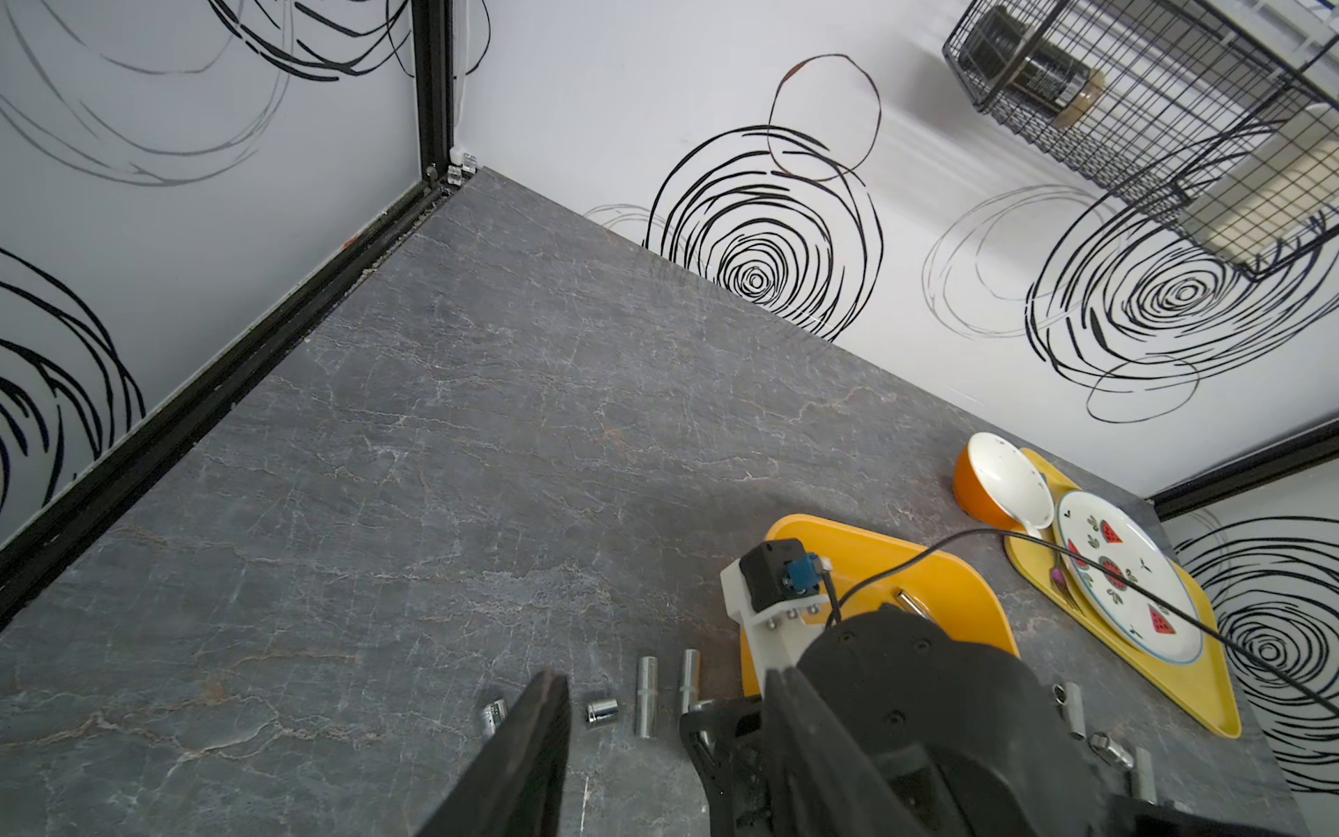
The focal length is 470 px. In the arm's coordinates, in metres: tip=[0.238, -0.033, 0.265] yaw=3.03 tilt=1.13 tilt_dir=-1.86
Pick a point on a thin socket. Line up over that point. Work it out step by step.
Thin socket: at (648, 667)
Where the gripper would land: (514, 754)
Offset right in the picture ≈ 0.085 m
Offset up in the picture ≈ 0.050 m
Picture right, in the arm's axes = (cos(yaw), sin(yaw)) = (cos(3.03), sin(3.03)) = (-0.994, 0.111)
Picture up, in the arm's axes = (-sin(yaw), cos(yaw)) = (-0.111, -0.994)
Move = offset right × picture right + offset up × picture up = 0.085 × (-0.994, 0.111) + 0.050 × (-0.111, -0.994) = (-0.090, -0.040) m
New position = tip + move = (0.238, -0.033) + (-0.090, -0.040) = (0.148, -0.073) m
Length of the move = √((-0.090)² + (-0.040)²) = 0.098 m
Lined up already (within 0.02 m)? 0.098 ≥ 0.02, so no
